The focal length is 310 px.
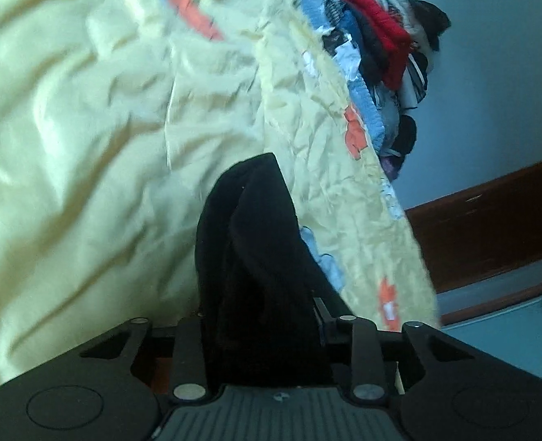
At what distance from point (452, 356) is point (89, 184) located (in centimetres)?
14.6

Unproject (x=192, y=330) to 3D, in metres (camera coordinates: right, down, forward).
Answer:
(-0.024, 0.033, 0.086)

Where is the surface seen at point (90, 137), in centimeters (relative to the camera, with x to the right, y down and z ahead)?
(-8.0, -3.7, 11.4)

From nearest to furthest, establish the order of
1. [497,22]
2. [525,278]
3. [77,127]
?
[77,127]
[497,22]
[525,278]

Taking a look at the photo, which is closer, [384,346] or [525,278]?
[384,346]

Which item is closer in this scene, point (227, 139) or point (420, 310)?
point (227, 139)

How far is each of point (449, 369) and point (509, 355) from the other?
150.3 cm

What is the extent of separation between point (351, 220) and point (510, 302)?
1.544m

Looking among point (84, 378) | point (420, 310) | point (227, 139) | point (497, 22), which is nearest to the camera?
point (84, 378)

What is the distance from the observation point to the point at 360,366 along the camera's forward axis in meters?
0.068

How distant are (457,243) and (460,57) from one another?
4.964 feet

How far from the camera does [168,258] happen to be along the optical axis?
0.137m

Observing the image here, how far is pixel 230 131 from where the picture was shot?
208 millimetres

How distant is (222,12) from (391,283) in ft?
1.396

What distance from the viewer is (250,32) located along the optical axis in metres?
0.301

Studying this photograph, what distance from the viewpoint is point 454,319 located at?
140.5 cm

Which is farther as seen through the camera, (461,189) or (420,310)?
(461,189)

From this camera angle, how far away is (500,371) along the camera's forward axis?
53 millimetres

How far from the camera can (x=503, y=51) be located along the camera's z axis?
1.526m

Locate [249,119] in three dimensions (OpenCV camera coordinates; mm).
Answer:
(-17, -81, 236)

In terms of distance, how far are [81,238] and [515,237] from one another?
280.3cm

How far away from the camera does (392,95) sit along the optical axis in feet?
5.854

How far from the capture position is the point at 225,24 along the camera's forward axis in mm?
262
